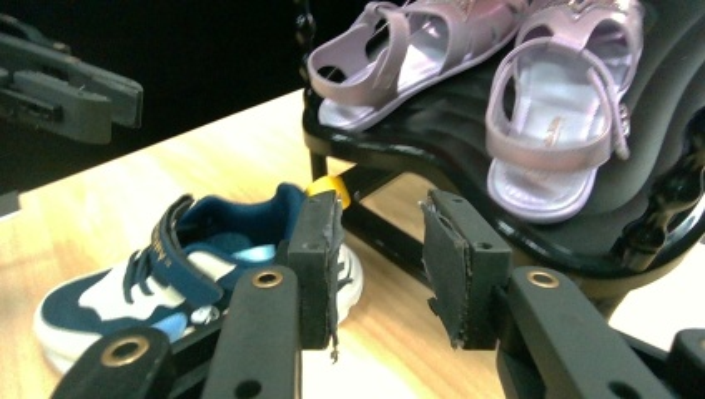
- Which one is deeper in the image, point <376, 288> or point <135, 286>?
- From the camera's viewpoint, the farther of point <135, 286> and point <376, 288> is point <376, 288>.
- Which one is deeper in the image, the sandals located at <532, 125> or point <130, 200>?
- From the camera's viewpoint, the farther of point <130, 200> and the sandals located at <532, 125> is point <130, 200>.
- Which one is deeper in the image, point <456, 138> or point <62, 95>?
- From the camera's viewpoint, the farther of point <62, 95> and point <456, 138> is point <456, 138>.
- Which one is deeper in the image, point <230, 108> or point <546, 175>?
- From the camera's viewpoint, the farther of point <546, 175> and point <230, 108> is point <230, 108>.
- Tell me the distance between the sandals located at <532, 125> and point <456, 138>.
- Measured point to point, the sandals located at <532, 125> and point <456, 138> are 5.0 centimeters apart.
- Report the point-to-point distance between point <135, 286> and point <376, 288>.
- Measured in 3D, the distance from point <135, 286> to point <376, 288> is 17.3 centimeters.
